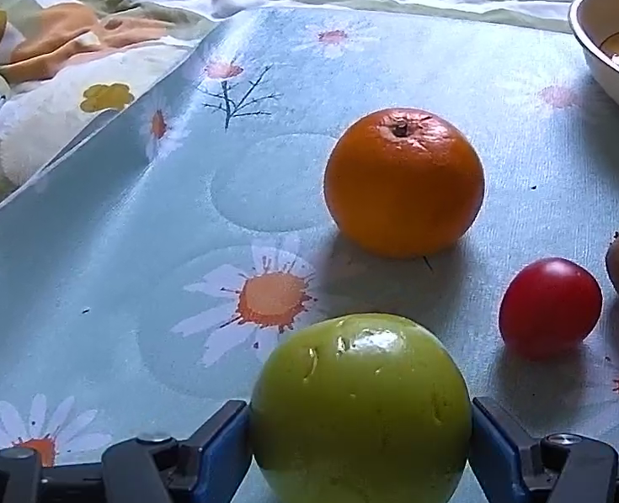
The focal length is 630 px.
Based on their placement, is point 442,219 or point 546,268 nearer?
point 546,268

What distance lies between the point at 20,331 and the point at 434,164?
155mm

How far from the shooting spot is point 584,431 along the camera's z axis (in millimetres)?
166

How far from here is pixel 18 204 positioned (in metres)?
0.208

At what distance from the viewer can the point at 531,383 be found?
0.591 ft

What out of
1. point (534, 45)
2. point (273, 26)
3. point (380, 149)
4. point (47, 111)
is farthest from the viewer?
point (47, 111)

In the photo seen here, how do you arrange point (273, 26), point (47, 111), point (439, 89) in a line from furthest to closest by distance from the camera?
point (47, 111) → point (273, 26) → point (439, 89)

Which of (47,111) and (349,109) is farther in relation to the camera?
(47,111)

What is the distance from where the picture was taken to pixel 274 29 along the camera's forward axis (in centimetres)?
38.6

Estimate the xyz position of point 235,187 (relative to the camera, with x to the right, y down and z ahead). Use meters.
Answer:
(-0.032, -0.027, 0.268)

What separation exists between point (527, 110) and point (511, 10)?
0.603 meters

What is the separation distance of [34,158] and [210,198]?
47.3cm

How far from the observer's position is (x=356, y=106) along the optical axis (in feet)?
1.007

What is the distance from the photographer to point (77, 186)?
0.780ft

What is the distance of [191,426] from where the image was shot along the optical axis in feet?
0.599

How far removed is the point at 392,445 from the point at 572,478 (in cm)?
4.2

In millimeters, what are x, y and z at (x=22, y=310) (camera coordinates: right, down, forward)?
(-104, 20, 209)

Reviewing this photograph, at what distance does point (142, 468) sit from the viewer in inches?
3.68

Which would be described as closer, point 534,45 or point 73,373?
point 73,373

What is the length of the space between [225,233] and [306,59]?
0.151 meters

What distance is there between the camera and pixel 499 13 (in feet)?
2.615

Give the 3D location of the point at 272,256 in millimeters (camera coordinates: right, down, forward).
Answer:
(-14, 2, 233)

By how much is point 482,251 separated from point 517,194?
38mm
